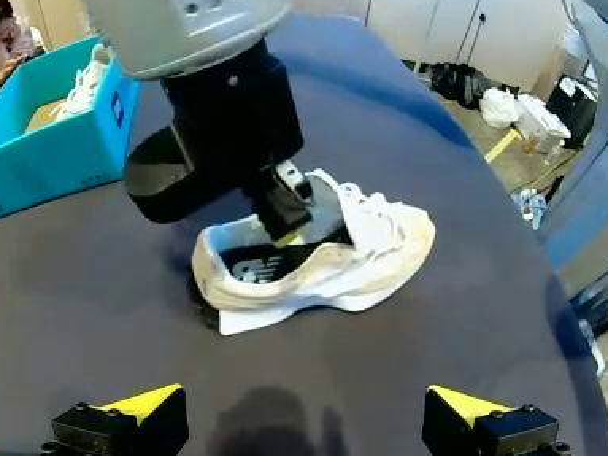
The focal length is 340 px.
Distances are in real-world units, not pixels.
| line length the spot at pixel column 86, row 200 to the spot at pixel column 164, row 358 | 29 centimeters |
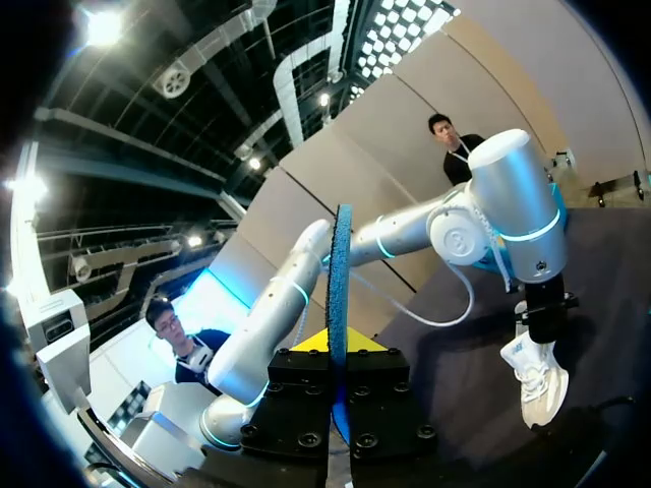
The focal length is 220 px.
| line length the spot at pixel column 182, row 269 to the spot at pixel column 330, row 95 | 671 centimeters |
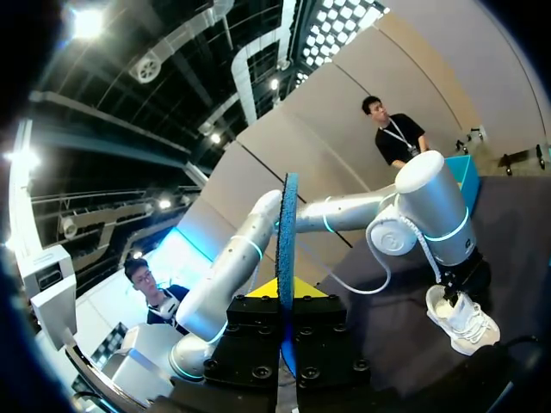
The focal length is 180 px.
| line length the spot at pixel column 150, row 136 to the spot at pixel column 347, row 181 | 520 centimeters |
